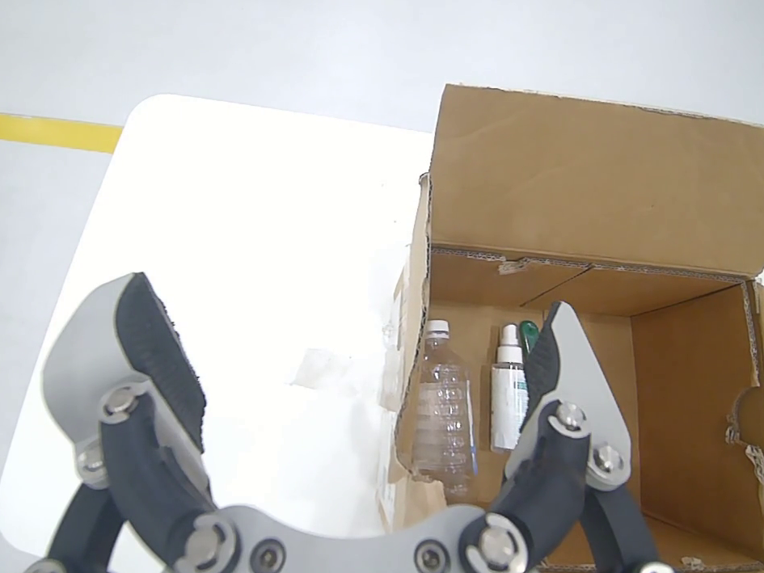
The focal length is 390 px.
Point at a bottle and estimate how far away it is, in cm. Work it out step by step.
Location: (509, 397)
Edges: (509, 324), (509, 449)
Size in pixels = 449 - 324 = 125 px
Actual size ≈ 13.2 cm
Depth = focal length · actual size / size in pixels = 390 · 13.2 / 125 = 41.2 cm
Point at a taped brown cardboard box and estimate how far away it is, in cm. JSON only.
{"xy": [646, 219], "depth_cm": 29.7}
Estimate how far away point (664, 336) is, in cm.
41.2
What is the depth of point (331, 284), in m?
0.475
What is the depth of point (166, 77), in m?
1.260
